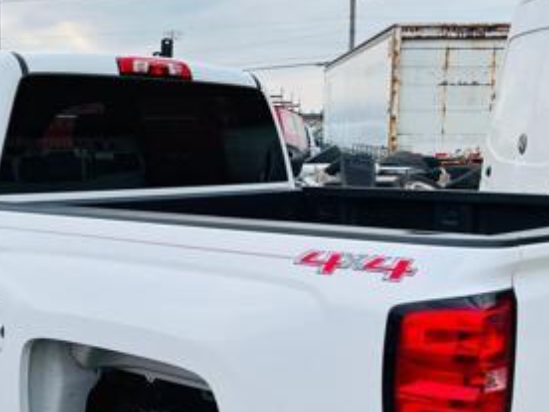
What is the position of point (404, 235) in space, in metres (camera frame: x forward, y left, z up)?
(2.18, -0.30, -0.07)

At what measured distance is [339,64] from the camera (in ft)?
75.5

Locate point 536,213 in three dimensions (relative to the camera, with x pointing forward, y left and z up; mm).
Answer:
(3867, -1072, -40)

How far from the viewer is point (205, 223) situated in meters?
2.54

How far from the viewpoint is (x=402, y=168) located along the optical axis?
13546mm

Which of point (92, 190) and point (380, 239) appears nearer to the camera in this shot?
point (380, 239)

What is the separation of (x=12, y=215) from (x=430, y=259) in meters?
1.54

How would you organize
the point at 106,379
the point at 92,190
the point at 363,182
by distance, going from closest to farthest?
the point at 106,379 → the point at 92,190 → the point at 363,182

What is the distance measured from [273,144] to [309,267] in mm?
2404

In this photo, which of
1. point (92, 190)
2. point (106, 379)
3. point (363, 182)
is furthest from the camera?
point (363, 182)

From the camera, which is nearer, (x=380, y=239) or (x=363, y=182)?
(x=380, y=239)

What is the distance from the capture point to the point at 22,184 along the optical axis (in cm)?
345

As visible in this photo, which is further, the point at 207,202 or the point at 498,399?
the point at 207,202

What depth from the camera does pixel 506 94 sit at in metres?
6.59

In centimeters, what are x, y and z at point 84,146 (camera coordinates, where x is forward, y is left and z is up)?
(374, 78, 24)

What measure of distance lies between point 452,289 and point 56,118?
203 centimetres

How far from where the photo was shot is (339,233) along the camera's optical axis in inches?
89.4

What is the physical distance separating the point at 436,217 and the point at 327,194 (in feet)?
1.95

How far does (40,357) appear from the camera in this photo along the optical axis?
302 cm

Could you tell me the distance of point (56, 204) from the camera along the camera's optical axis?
3305mm

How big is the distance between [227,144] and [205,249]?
6.29 ft

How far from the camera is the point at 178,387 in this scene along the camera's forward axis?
9.80 ft

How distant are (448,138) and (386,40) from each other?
210 centimetres
